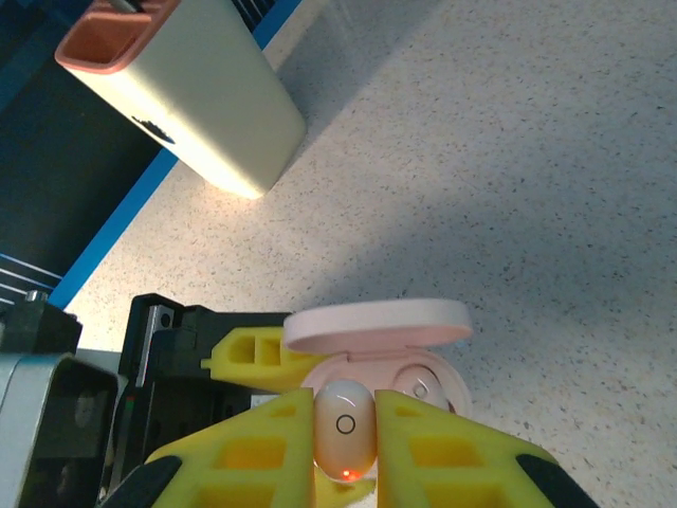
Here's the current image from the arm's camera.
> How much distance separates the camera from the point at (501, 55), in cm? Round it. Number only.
43
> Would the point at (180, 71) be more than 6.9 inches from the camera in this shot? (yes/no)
yes
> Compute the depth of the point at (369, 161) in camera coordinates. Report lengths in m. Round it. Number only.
0.44
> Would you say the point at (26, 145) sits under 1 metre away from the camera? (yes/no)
yes
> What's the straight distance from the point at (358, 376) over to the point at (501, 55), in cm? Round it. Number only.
41
